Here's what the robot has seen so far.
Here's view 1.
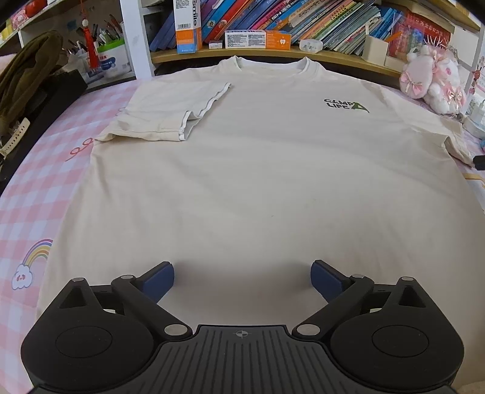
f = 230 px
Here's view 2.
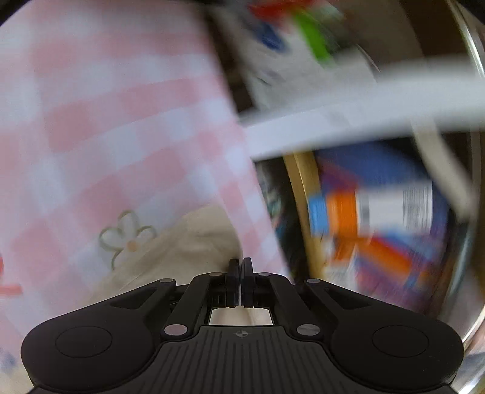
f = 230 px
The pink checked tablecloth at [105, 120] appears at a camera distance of 0.098 metres.
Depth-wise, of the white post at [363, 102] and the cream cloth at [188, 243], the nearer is the cream cloth.
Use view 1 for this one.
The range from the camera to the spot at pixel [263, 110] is 0.282 metres.
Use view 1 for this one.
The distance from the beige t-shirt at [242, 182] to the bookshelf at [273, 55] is 0.377 metres.
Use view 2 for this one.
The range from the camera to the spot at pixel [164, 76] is 0.132 metres.
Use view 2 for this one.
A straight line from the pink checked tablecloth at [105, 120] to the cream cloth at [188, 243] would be 0.087 metres long.
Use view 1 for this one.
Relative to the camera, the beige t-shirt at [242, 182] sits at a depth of 0.199 metres.
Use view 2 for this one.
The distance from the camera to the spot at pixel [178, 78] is 0.144 metres.
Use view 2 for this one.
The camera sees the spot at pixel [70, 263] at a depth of 0.079 metres.
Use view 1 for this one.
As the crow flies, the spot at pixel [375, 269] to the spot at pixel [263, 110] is 0.235 metres.
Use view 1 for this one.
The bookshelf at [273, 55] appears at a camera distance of 0.404 metres.
